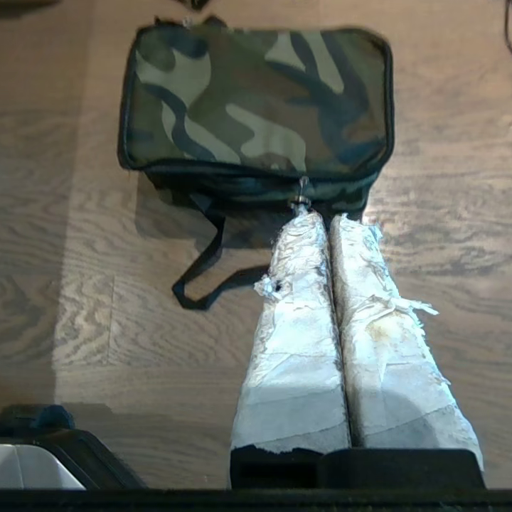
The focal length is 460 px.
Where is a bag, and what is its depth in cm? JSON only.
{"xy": [258, 105], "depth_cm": 52.3}
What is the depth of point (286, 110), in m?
0.523
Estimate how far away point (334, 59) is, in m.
0.537
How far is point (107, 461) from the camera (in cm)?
43.6
